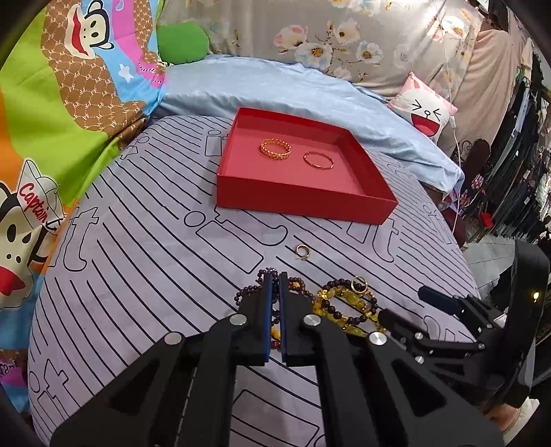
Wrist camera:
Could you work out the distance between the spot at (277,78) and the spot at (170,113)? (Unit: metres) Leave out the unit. 0.489
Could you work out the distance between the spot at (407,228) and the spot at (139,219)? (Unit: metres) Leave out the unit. 0.399
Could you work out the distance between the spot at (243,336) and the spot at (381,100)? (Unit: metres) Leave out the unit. 1.427
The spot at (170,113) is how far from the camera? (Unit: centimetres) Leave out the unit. 45.5
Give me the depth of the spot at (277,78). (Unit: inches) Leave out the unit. 28.2
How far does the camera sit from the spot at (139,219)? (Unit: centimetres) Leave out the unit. 21.6
